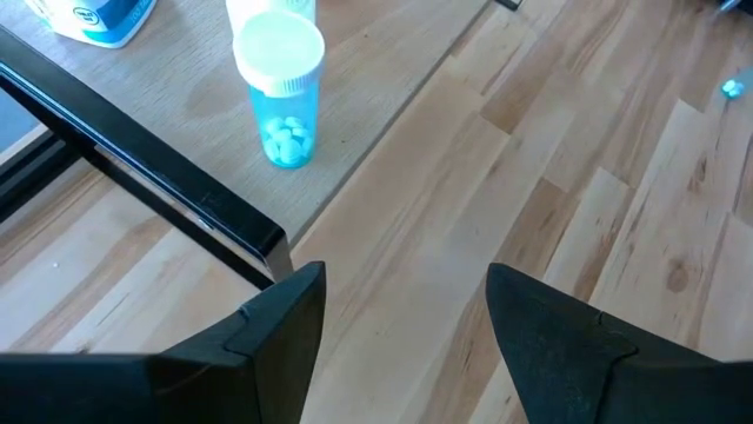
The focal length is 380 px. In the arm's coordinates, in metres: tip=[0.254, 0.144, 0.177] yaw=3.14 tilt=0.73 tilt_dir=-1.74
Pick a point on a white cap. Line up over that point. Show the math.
White cap: pixel (278, 40)
Going straight down, the gripper lands at: (357, 332)
Error right in the image ≈ -0.042 m
Error up in the image ≈ 0.066 m
Image right, in the arm's axes = (cos(yaw), sin(yaw)) = (cos(3.14), sin(3.14)) = (-1.000, 0.002)
Image up, in the arm's axes = (-sin(yaw), cos(yaw)) = (-0.002, -1.000)
Move = error right × image right + error up × image up = -0.042 × (-1.000, 0.002) + 0.066 × (-0.002, -1.000) = (0.042, -0.066) m
Goal = tip + move = (0.254, 0.144) + (0.042, -0.066) = (0.296, 0.078) m
Length of the move = √(0.042² + (-0.066)²) = 0.078 m
Already lined up (within 0.02 m)? 0.078 ≥ 0.02, so no
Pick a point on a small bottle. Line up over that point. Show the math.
Small bottle: pixel (100, 22)
Going straight down, the gripper lands at: (357, 332)
Error right in the image ≈ -0.123 m
Error up in the image ≈ 0.110 m
Image right, in the arm's axes = (cos(yaw), sin(yaw)) = (cos(3.14), sin(3.14)) = (-1.000, 0.002)
Image up, in the arm's axes = (-sin(yaw), cos(yaw)) = (-0.002, -1.000)
Move = error right × image right + error up × image up = -0.123 × (-1.000, 0.002) + 0.110 × (-0.002, -1.000) = (0.123, -0.110) m
Goal = tip + move = (0.254, 0.144) + (0.123, -0.110) = (0.377, 0.034) m
Length of the move = √(0.123² + (-0.110)²) = 0.165 m
Already lined up (within 0.02 m)? 0.165 ≥ 0.02, so no
